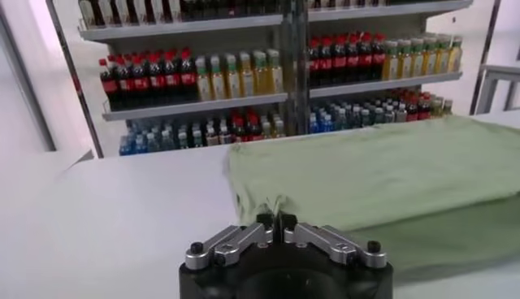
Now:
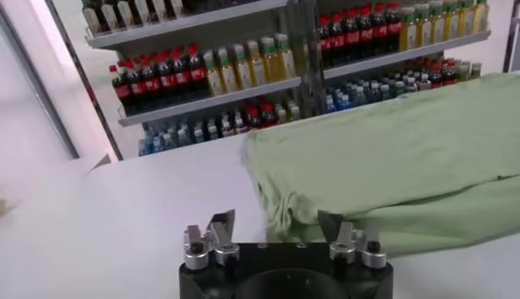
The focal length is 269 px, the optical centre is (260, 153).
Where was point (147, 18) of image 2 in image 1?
[144, 18]
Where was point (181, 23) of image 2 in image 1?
[176, 28]
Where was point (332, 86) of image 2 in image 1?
[317, 105]
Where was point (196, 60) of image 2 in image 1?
[188, 64]
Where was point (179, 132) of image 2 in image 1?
[163, 133]
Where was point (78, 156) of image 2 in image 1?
[55, 148]
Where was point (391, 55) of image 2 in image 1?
[373, 83]
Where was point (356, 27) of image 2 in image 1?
[343, 53]
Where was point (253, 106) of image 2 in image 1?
[239, 115]
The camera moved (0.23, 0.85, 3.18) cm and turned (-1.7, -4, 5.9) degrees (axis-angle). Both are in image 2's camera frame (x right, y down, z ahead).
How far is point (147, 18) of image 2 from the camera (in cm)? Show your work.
Match in image 1: (144, 18)
Lens distortion: small
Without the rotation = (144, 18) rotated by (1.7, 4, -5.9) degrees = (151, 24)
Disparity in y = 24 - 18 = 6 px, too small to triangulate
Depth by eye: about 117.4 cm
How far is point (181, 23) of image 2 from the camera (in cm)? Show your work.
Match in image 1: (176, 28)
Lens distortion: small
Without the rotation = (176, 28) rotated by (1.7, 4, -5.9) degrees = (183, 29)
Disparity in y = 29 - 23 = 6 px, too small to triangulate
Depth by eye: about 116.9 cm
